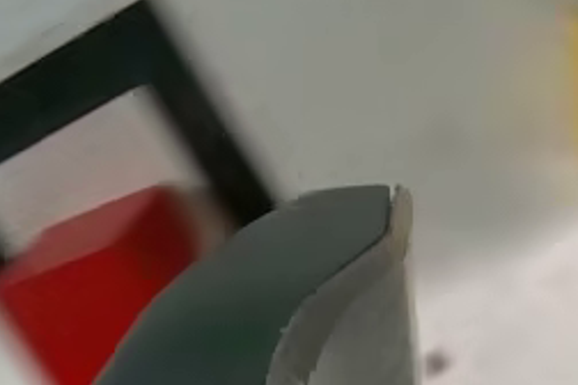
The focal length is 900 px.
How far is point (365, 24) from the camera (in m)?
0.223
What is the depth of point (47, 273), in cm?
21.4
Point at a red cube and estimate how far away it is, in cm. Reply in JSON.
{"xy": [79, 285], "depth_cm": 21.5}
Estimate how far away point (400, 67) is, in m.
0.227
